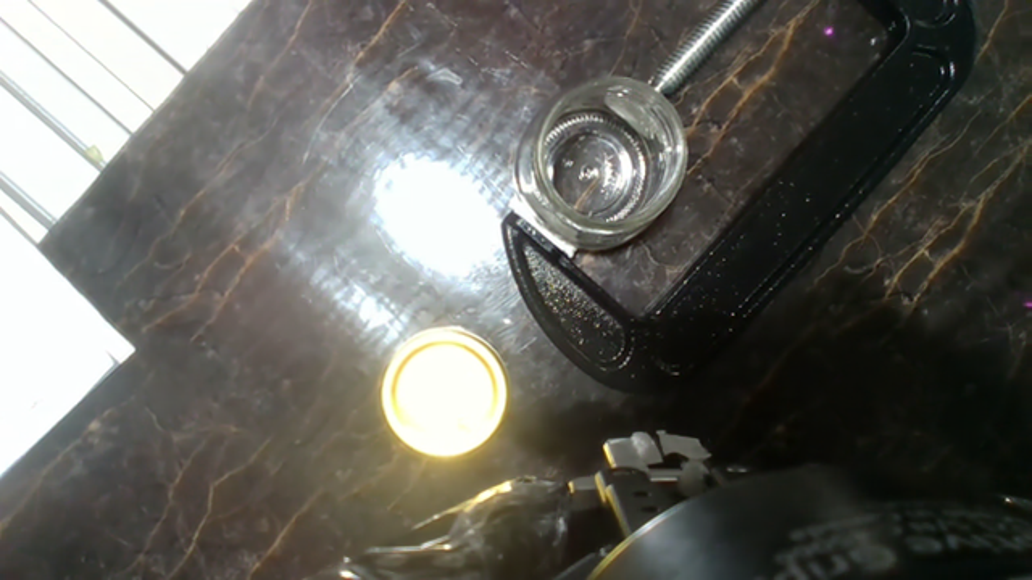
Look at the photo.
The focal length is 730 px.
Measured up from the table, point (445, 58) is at 0.0 cm.
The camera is 41.7 cm above the table.
